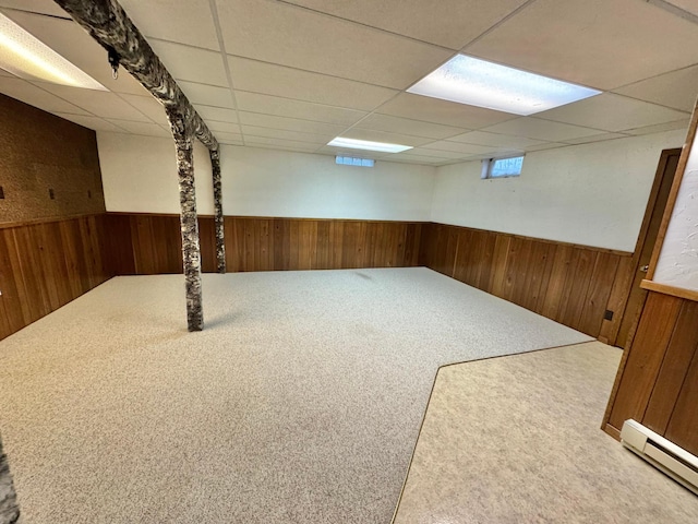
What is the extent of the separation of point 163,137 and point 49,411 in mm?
3752

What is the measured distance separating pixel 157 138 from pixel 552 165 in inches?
213

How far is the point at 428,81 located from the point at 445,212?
3.99 metres

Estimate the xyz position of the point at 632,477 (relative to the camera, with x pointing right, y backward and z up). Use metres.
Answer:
(1.54, -1.62, -1.17)

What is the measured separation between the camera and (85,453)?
1564 mm

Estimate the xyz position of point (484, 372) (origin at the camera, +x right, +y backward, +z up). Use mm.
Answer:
(1140, -2494, -930)

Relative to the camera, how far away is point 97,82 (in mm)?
2287

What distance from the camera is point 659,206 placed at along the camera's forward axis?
2771mm

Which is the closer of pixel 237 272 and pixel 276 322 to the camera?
pixel 276 322

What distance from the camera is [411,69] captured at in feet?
5.81

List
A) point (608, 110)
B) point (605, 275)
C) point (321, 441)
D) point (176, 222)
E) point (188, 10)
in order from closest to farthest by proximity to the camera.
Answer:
point (188, 10), point (321, 441), point (608, 110), point (605, 275), point (176, 222)

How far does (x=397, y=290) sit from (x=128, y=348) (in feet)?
10.9

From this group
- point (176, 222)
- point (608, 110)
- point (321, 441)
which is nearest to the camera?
point (321, 441)

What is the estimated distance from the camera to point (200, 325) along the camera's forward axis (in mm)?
2912

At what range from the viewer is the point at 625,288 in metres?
3.02

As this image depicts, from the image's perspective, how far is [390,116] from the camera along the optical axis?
2.72 metres

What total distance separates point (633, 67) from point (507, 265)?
121 inches

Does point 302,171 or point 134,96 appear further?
point 302,171

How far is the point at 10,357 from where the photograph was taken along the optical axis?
231cm

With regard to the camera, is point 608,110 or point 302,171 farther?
point 302,171

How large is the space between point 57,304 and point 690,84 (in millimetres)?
5572

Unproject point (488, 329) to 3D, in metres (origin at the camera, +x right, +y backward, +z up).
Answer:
(1.56, -3.34, -0.75)

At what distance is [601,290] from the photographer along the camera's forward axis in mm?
3236
